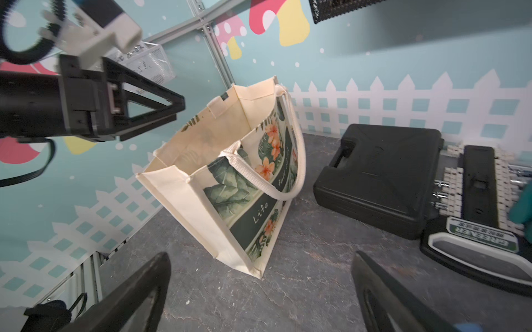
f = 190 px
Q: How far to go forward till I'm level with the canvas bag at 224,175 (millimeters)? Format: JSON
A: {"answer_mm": 165}
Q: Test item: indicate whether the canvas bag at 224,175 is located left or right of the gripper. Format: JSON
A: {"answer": "left"}
